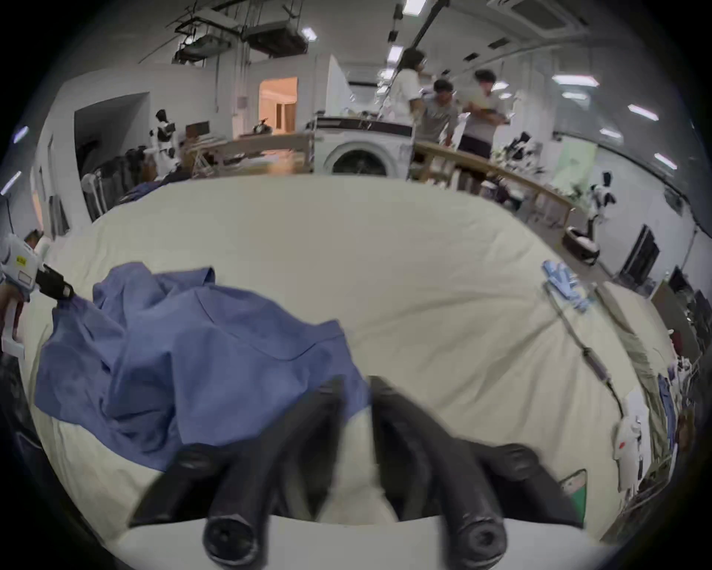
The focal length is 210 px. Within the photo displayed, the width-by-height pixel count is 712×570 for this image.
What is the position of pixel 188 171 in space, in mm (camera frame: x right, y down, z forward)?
(-2854, -1943, 2496)

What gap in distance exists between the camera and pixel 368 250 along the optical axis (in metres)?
0.346

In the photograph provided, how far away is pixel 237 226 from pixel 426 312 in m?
0.397

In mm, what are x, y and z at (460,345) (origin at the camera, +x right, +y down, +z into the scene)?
(117, 68, 212)

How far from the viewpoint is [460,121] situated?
177.3 centimetres

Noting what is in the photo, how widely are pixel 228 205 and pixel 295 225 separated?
0.269 meters

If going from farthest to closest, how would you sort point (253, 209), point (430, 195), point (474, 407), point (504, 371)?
point (430, 195) > point (253, 209) > point (504, 371) > point (474, 407)

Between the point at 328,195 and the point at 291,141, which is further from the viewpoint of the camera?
the point at 291,141

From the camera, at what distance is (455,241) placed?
412 mm

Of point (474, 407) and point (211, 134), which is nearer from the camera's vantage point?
point (474, 407)

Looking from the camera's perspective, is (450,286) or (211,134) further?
(211,134)

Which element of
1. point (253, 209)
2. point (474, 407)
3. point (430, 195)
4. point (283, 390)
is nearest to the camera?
point (283, 390)

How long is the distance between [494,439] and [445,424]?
0.181ft

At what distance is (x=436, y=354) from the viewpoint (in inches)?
8.01

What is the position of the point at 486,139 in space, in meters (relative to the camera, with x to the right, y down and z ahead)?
(1.306, -1.457, 1.507)

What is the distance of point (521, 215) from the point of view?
120.32 inches

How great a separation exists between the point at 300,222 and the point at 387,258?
20.1cm

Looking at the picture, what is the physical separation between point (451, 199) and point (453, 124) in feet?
6.797

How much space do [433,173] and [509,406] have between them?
233.9 cm

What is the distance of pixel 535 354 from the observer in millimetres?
200

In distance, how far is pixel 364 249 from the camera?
0.347 m

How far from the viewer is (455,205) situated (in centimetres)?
63.9

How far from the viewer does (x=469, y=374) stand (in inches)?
7.26
